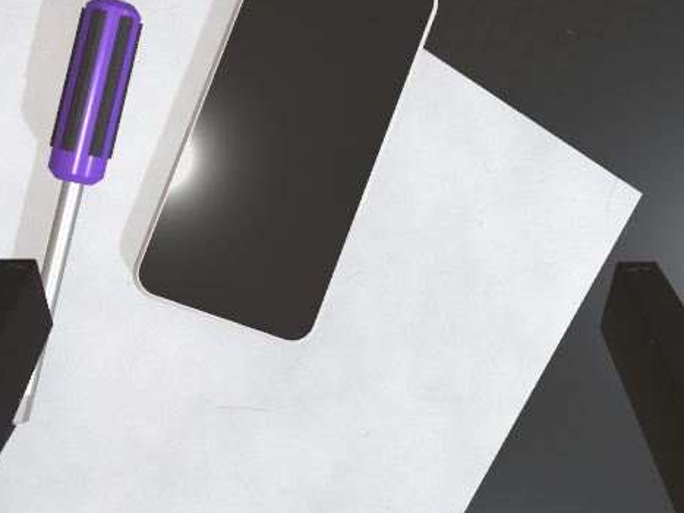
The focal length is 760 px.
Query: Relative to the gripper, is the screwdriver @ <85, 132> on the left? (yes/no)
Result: Yes.
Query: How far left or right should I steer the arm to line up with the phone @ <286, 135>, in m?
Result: Left: 0.014 meters.
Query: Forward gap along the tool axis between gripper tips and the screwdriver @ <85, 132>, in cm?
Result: 12.4 centimeters.
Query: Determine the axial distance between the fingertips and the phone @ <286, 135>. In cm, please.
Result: 14.3 centimeters.
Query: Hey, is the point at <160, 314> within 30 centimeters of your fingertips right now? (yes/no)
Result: Yes.
